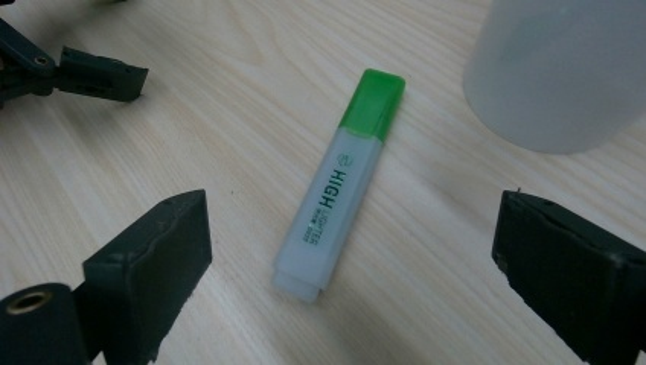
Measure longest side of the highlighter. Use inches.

My estimate is 4.7 in.

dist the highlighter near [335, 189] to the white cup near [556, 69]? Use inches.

That's roughly 3.9 in.

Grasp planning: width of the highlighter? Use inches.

The highlighter: about 1.0 in.

